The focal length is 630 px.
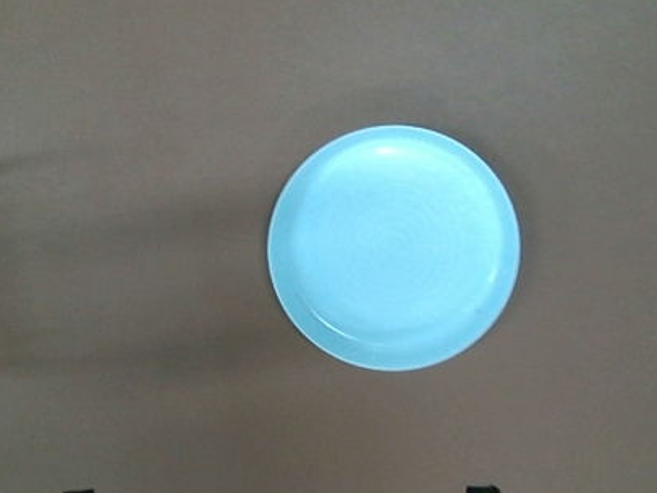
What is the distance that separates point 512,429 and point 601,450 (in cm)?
7.4

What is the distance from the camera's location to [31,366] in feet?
1.724

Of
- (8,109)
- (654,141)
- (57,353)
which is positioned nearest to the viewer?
(654,141)

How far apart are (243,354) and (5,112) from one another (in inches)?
10.46

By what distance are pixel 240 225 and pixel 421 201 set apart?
0.140m

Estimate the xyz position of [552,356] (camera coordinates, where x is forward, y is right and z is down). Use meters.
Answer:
(0.490, 0.176, 0.087)

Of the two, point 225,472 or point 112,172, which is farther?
point 225,472

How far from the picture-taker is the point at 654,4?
1.434 ft

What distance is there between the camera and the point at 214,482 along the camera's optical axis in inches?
20.99

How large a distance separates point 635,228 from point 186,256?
1.124 feet

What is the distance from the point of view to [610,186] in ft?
1.518

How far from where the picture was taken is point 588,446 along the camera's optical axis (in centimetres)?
50.2

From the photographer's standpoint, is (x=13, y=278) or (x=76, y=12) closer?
(x=76, y=12)

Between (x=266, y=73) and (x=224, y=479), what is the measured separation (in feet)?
1.110

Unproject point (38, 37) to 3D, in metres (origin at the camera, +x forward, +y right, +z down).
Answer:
(0.473, -0.219, -0.157)

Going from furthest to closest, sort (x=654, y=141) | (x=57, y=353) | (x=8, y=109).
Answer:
(x=57, y=353) > (x=8, y=109) > (x=654, y=141)

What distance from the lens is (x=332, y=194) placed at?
1.559 ft

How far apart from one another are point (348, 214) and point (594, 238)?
7.30 inches

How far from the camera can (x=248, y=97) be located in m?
0.470

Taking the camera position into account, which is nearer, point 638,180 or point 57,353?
point 638,180

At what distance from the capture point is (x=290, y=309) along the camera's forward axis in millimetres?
485

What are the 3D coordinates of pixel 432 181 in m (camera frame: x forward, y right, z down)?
(0.468, 0.077, -0.048)

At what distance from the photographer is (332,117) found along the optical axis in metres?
0.469
